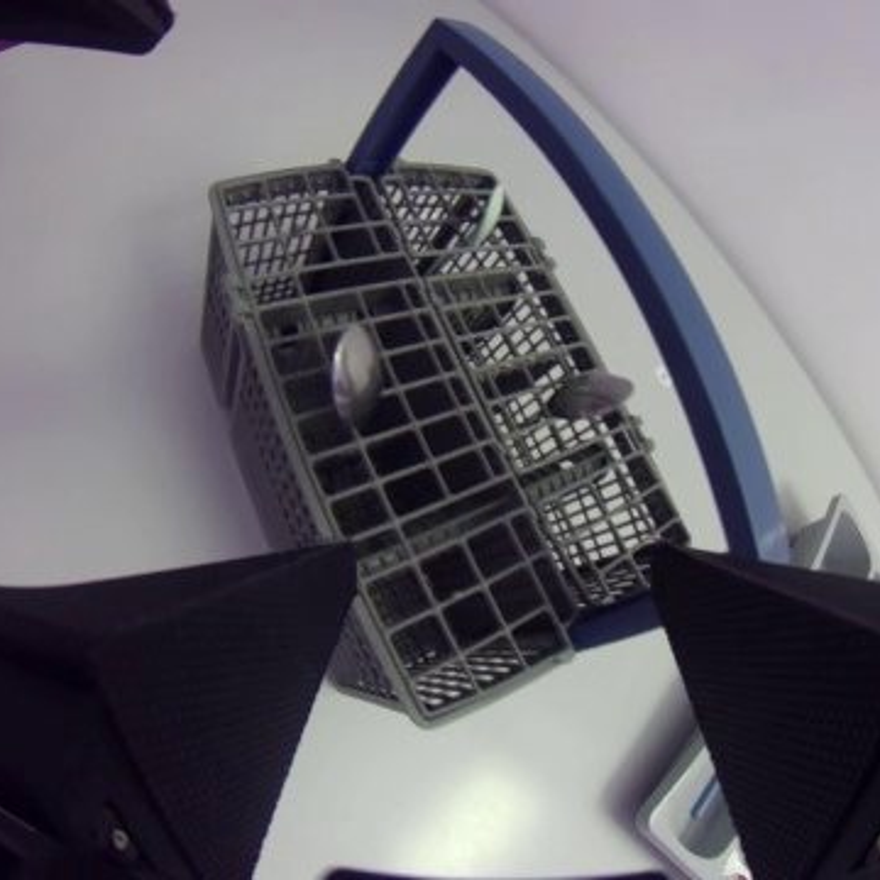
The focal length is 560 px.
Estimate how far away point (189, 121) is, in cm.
32.8
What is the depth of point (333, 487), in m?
0.174
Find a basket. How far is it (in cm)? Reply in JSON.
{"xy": [497, 504], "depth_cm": 19.6}
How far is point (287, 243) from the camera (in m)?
0.204
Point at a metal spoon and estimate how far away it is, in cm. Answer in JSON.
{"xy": [355, 358], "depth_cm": 18.3}
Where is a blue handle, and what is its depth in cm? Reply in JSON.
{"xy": [453, 47], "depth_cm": 15.6}
